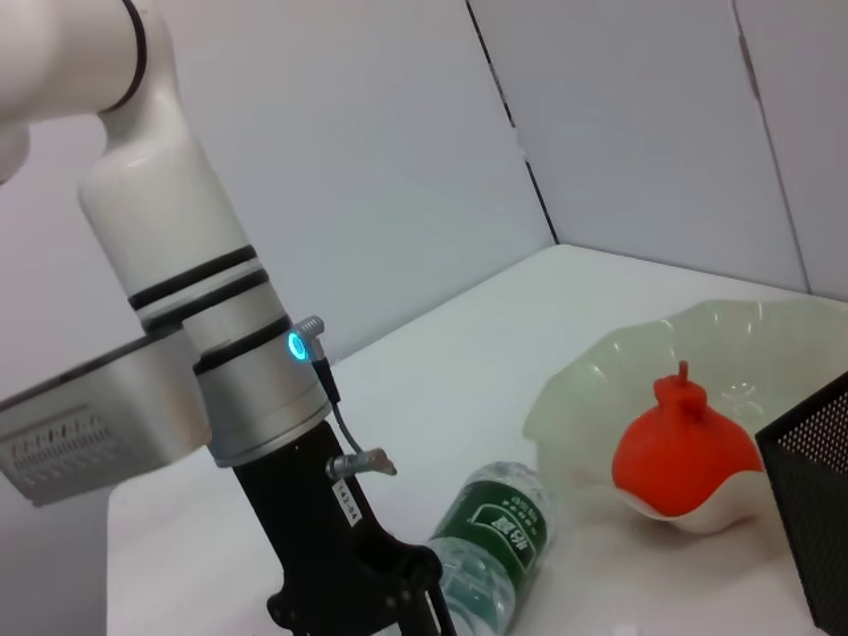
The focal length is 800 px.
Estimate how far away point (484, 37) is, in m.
0.923
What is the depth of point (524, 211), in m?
0.996
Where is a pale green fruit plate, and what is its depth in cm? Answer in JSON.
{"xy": [761, 357], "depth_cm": 54.8}
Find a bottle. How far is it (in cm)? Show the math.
Location: (490, 542)
Opposite edges: (439, 524), (533, 572)
Span in pixels = √((533 - 439)² + (572 - 524)²) = 106 px
True span ≈ 6.1 cm
Distance from the camera = focal length · true span / span in pixels = 800 · 6.1 / 106 = 46.0 cm
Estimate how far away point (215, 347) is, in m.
0.337
